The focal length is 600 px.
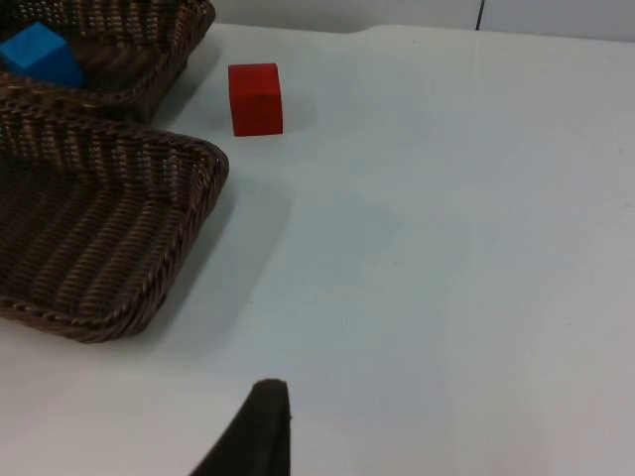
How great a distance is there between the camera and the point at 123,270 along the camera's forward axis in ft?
1.545

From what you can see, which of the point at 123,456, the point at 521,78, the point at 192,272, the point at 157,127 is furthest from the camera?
the point at 521,78

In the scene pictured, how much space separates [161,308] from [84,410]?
91 millimetres

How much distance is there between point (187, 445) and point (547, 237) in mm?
331

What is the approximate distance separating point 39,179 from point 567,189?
46.9 cm

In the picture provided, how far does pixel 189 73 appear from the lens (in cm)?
66.7

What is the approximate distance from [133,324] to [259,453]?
1.080 ft

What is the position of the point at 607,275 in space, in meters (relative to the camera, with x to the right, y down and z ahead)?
(0.231, 0.016, 0.484)

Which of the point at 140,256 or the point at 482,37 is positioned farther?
the point at 482,37

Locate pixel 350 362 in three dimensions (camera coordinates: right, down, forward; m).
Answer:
(0.025, 0.077, 0.433)

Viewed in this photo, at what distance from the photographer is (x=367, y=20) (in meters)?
0.736

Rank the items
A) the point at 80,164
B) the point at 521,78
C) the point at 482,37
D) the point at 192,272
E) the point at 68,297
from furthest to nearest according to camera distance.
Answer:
the point at 482,37 > the point at 521,78 > the point at 80,164 > the point at 192,272 > the point at 68,297

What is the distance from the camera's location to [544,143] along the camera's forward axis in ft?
1.931

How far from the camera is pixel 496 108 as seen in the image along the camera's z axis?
24.60 inches

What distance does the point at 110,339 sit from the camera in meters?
0.389

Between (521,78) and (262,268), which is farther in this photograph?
(521,78)

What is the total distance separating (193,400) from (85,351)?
0.300ft

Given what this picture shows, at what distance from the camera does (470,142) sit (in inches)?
23.28

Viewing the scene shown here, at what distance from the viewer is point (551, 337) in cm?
44.6

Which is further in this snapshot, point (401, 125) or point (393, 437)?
point (401, 125)

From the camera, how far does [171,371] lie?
1.409ft

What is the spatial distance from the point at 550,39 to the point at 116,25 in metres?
0.491

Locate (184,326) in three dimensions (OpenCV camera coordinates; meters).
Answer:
(-0.099, 0.054, 0.454)
